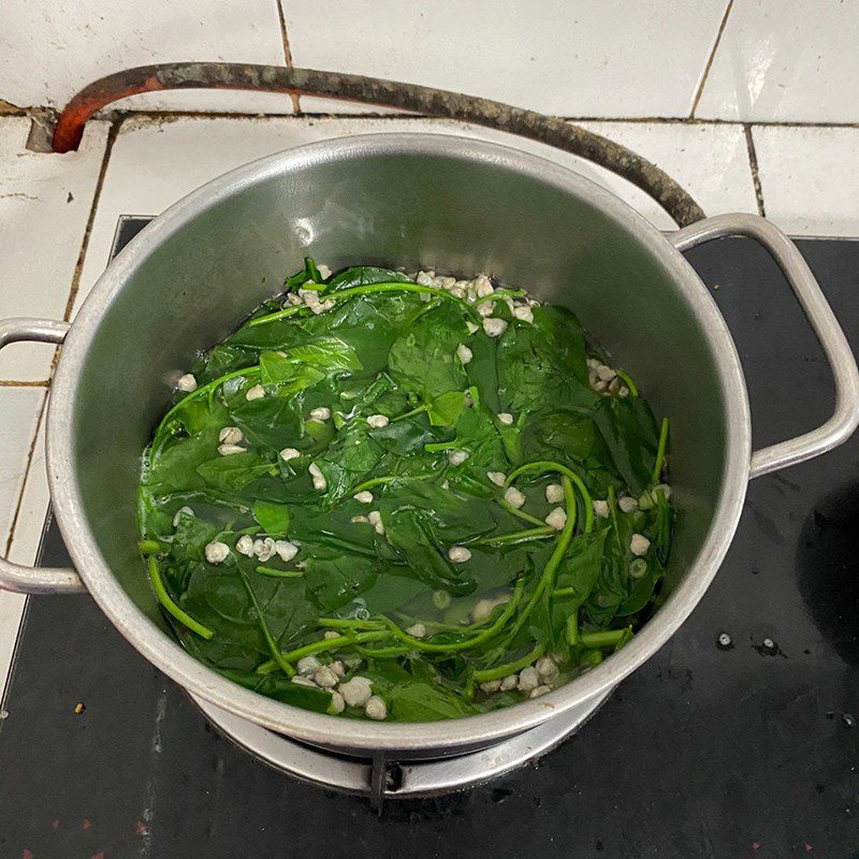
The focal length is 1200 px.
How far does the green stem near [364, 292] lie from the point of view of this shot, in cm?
Roughly 50.0cm from the viewpoint.
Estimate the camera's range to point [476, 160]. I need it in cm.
Looks like 45.4cm.
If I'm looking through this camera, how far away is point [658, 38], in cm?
About 54.3cm from the camera.
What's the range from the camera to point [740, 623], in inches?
The camera is 18.0in from point [740, 623].
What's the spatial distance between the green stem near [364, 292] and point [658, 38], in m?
About 0.183m.
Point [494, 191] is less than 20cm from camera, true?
nope
